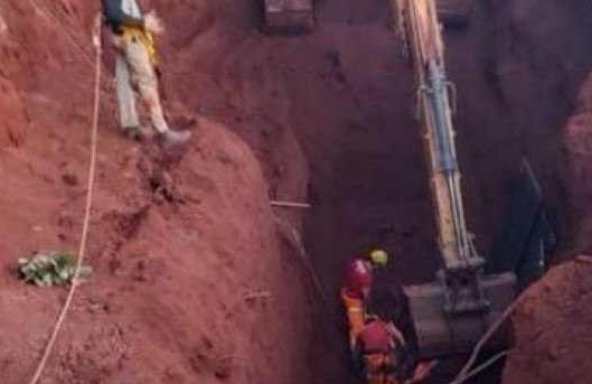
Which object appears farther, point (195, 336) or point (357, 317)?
point (357, 317)

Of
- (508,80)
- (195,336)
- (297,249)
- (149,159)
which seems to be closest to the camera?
(195,336)

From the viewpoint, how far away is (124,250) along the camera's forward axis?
397 inches

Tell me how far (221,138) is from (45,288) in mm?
3872

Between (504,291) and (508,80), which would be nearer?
(504,291)

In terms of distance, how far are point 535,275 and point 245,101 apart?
15.0 ft

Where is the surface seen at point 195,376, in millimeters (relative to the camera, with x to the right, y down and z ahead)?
(-731, 1345, 9348)

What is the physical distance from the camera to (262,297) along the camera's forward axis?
11.5 m

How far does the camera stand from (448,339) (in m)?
12.2

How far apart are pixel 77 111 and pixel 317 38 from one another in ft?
21.6

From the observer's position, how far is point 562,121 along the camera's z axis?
1547 centimetres

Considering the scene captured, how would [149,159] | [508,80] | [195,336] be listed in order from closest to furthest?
[195,336] → [149,159] → [508,80]

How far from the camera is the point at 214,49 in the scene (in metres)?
16.9

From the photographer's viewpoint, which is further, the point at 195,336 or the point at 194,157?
the point at 194,157

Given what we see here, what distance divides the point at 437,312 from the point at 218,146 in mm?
2709

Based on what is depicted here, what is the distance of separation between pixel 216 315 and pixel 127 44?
2758 millimetres

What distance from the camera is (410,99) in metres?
17.6

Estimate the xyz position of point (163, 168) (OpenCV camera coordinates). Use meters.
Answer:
(-1.22, -0.22, 11.72)

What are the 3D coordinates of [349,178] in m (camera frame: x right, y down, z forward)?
(0.72, -0.18, 16.85)

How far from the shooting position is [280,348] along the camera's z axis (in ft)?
38.0

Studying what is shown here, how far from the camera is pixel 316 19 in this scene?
60.2 ft

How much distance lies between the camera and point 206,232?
11075 mm

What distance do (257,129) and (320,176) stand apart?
1359 mm
